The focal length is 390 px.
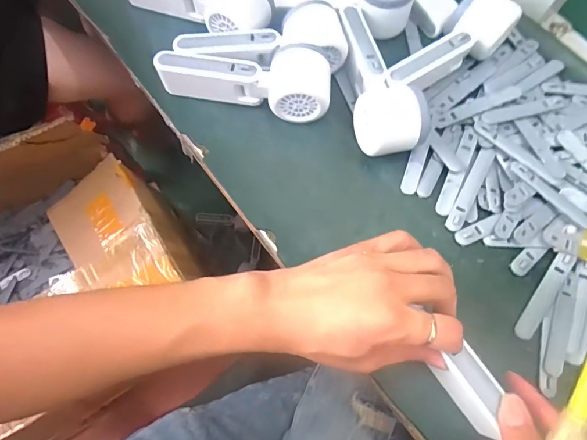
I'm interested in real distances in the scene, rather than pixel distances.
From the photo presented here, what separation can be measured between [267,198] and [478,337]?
238 mm

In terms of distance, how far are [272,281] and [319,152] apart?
0.537 feet

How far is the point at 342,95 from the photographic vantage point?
41.6 centimetres

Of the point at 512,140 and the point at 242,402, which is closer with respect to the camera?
the point at 512,140

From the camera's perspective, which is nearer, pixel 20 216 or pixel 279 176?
pixel 279 176

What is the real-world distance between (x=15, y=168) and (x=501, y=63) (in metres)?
0.625

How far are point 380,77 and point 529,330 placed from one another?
0.873 ft

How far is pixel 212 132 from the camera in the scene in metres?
0.395

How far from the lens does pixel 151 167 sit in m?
1.144

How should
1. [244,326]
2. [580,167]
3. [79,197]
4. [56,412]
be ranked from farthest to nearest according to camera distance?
1. [79,197]
2. [56,412]
3. [580,167]
4. [244,326]

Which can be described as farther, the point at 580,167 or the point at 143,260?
the point at 143,260

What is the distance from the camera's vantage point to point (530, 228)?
0.370 m

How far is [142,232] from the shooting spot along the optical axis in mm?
562

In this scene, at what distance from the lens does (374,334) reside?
250mm

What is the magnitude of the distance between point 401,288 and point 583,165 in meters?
0.263

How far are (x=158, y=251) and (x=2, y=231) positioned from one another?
32.9 centimetres

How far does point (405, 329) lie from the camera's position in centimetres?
24.7

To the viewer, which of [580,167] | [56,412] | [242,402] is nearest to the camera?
[580,167]

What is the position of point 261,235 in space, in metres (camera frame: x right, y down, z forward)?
(-0.030, 0.015, 0.364)

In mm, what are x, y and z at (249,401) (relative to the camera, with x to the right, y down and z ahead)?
(-54, 221, 473)

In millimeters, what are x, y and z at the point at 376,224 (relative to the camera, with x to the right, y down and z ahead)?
(80, 5, 384)

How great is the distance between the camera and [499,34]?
1.334 feet

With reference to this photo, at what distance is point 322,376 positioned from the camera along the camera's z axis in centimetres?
46.3
